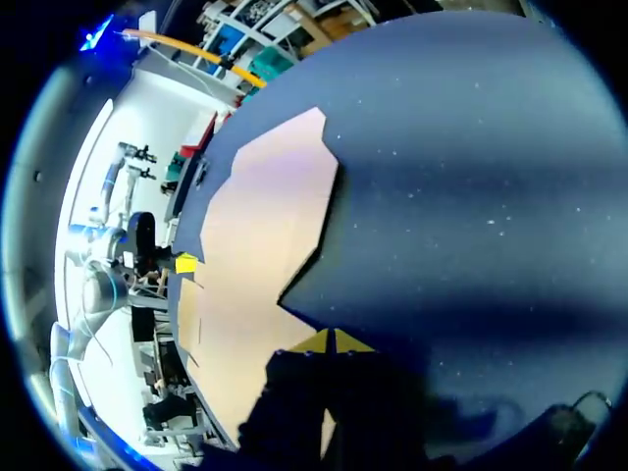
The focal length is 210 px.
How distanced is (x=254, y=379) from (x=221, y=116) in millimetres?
3795

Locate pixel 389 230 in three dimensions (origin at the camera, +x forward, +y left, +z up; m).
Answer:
(0.104, -0.032, 0.011)

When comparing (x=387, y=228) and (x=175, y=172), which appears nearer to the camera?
(x=387, y=228)

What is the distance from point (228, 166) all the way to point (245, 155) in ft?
0.276

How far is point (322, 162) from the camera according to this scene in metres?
0.146

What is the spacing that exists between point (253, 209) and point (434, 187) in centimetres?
17.0

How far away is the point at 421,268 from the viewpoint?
0.089 m

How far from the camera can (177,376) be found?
5.870ft

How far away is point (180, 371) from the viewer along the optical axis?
6.178 feet

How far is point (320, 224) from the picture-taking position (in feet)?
0.436

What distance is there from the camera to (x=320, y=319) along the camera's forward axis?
0.120 meters

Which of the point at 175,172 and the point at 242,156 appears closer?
the point at 242,156

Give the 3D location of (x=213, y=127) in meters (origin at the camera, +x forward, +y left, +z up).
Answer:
(1.024, 0.765, 0.831)

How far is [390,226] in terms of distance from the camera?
10.4 cm

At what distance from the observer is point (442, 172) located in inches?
3.54

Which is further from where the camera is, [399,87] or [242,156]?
[242,156]

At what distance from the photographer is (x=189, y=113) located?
6.847ft

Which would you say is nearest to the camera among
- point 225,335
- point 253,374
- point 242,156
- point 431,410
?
point 431,410

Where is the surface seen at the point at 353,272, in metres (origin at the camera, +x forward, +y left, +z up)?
(0.113, -0.014, -0.011)

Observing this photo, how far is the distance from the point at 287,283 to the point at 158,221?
3148 mm

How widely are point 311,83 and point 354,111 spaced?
132 mm

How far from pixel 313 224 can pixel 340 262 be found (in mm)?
35

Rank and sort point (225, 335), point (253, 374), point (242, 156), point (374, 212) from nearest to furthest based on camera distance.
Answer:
point (374, 212) < point (253, 374) < point (225, 335) < point (242, 156)
